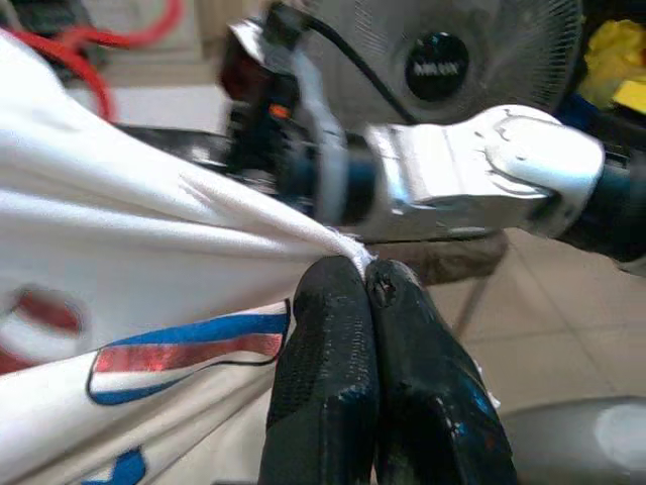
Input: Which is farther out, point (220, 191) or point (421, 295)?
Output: point (220, 191)
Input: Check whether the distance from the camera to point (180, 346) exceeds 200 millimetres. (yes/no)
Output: no
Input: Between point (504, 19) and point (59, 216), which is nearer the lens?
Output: point (59, 216)
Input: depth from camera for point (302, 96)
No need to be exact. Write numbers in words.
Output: one hundred ninety-three millimetres
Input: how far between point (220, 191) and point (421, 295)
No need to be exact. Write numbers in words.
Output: fifty-four millimetres
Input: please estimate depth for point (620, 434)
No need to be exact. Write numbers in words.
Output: three hundred twelve millimetres
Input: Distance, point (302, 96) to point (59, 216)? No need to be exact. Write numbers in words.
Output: one hundred twenty-six millimetres
